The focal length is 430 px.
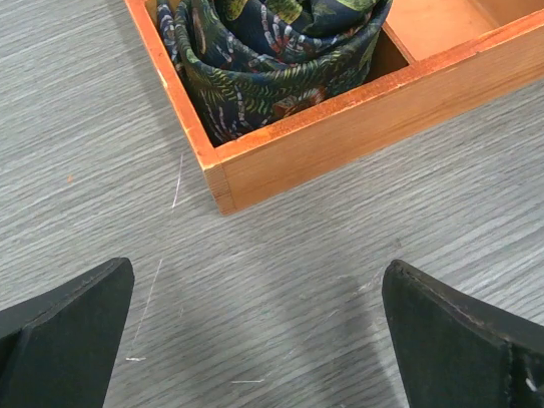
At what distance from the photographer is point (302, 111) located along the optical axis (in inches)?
6.27

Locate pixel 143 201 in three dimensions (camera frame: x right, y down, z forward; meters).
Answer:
(-0.060, -0.001, 0.202)

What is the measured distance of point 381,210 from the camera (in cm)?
19.6

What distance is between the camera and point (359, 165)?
8.06 inches

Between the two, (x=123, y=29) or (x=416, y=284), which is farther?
(x=123, y=29)

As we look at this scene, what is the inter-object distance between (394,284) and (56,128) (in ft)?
0.596

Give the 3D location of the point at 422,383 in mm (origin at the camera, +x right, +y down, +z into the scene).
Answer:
(40, 48, 114)

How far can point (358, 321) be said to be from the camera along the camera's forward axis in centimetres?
17.7

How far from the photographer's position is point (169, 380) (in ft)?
0.560

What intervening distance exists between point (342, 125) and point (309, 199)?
0.137ft

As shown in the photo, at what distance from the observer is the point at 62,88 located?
230 millimetres

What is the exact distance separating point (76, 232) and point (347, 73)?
0.137 metres

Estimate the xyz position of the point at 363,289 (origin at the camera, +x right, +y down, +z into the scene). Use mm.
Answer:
(38, 36, 182)

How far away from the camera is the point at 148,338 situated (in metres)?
0.178

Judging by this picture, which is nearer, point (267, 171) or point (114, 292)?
point (114, 292)

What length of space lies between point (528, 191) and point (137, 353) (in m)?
0.185

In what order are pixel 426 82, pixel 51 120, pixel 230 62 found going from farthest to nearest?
pixel 51 120 → pixel 426 82 → pixel 230 62

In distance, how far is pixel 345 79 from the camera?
158 mm

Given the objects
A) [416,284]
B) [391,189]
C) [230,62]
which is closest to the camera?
[416,284]

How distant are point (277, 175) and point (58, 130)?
12.0cm

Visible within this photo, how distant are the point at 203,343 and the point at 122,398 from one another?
1.51 inches

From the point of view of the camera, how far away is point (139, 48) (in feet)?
0.782

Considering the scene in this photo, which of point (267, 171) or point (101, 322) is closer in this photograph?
point (101, 322)
